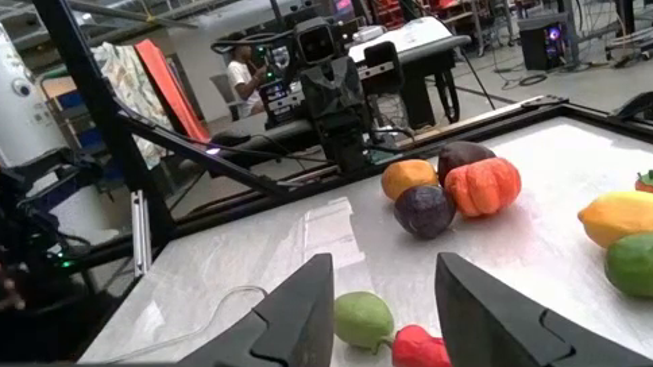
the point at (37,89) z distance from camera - 3.58 m
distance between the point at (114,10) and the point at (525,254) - 5.25 m
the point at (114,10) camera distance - 4.68 m
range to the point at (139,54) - 3.15 m
